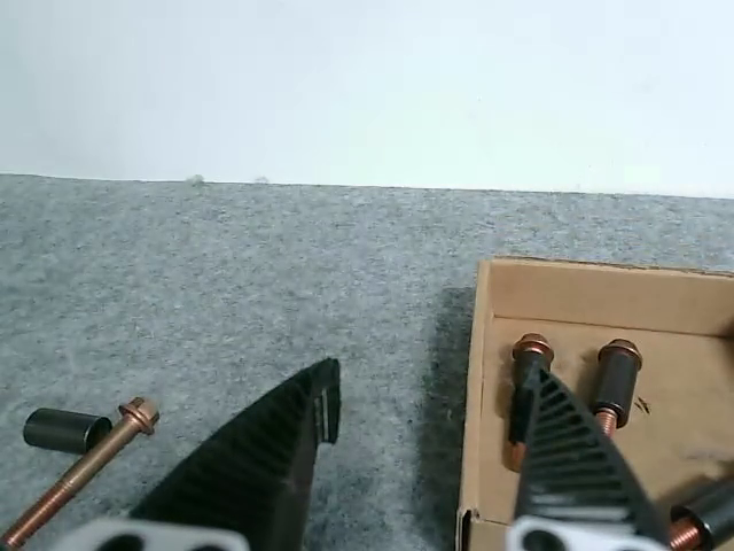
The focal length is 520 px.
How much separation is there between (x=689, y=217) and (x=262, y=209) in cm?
33.9

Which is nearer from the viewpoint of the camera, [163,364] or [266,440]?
[266,440]

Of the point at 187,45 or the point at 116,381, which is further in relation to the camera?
the point at 187,45

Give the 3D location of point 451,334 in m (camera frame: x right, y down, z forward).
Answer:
(0.041, 0.034, 0.298)

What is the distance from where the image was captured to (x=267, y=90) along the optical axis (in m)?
0.43

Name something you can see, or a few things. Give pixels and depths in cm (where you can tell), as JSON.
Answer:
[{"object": "box wall", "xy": [481, 367]}, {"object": "bolt", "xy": [86, 465], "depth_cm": 22.6}]

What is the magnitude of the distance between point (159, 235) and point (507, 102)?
0.957 ft

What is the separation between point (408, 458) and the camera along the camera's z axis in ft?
0.76

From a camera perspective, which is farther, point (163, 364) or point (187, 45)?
point (187, 45)

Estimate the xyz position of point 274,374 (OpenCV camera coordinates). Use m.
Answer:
(-0.057, 0.053, 0.277)

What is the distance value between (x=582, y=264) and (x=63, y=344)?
30.0cm

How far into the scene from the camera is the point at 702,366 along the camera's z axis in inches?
10.56

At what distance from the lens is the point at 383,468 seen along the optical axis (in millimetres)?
228

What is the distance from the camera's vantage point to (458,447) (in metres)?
0.23

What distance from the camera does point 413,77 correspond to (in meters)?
0.41

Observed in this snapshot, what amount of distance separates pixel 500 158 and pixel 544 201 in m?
0.05

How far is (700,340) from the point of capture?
0.930 feet

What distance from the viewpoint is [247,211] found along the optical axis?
0.43 m
